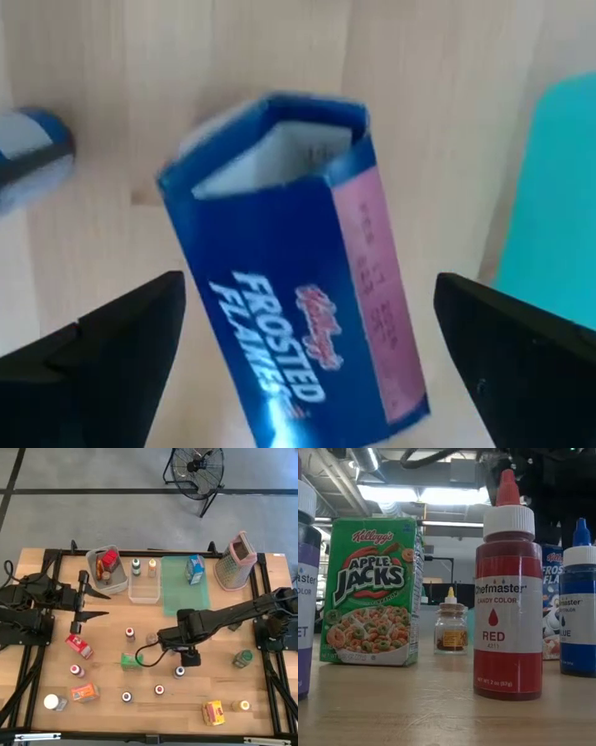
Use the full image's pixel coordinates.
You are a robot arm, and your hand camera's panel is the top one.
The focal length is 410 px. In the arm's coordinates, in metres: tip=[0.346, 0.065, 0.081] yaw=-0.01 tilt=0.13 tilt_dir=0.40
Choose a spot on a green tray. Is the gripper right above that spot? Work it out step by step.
Green tray: pixel (588, 198)
Spot straight below the gripper: (315, 289)
Gap right in the picture: about 0.126 m
Gap up in the picture: about 0.009 m
Picture right, in the arm's axes = (cos(yaw), sin(yaw)) = (cos(-0.01), sin(-0.01)) = (1.000, -0.010)
Picture up, in the arm's axes = (-sin(yaw), cos(yaw)) = (0.010, 1.000)
Move = gap right * picture right + gap up * picture up = 0.126 * (1.000, -0.010) + 0.009 * (0.010, 1.000) = (0.126, 0.008) m
Goal = tip + move = (0.346, 0.065) + (0.126, 0.008) = (0.472, 0.073) m
Length of the move = sqrt(0.126^2 + 0.008^2) = 0.126 m
Lined up (within 0.02 m)? 0.126 >= 0.02, so no
